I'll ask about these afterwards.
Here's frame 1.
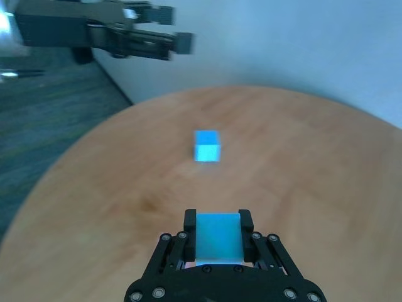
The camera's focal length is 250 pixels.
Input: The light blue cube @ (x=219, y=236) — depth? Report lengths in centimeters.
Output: 14.8 cm
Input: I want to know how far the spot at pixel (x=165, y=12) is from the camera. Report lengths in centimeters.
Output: 29.0 cm
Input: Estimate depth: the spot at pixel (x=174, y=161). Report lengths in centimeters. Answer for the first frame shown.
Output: 33.7 cm
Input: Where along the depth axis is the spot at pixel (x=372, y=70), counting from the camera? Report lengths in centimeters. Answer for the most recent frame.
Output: 42.0 cm
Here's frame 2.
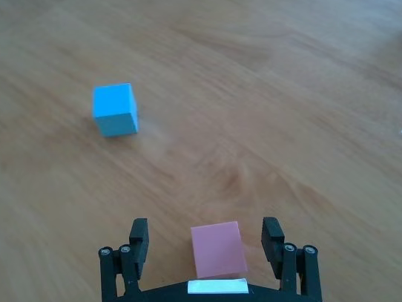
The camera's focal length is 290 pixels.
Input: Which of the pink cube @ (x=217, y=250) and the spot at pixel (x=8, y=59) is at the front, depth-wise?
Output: the pink cube @ (x=217, y=250)
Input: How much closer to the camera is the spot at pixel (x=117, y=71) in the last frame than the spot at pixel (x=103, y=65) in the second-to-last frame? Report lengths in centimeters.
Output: 172.4 cm
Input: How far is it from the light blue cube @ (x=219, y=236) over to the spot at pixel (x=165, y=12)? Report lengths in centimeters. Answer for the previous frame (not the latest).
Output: 26.3 cm
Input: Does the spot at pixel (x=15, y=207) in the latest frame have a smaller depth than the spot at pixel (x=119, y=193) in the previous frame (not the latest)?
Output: yes
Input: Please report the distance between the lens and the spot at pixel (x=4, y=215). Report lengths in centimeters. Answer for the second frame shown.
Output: 21.1 cm
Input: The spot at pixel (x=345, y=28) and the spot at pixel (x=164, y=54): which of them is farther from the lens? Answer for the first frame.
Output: the spot at pixel (x=345, y=28)
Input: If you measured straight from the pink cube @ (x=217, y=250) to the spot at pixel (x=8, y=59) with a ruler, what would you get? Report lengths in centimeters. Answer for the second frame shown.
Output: 27.6 cm
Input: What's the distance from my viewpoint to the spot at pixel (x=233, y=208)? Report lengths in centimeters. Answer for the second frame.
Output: 21.9 cm
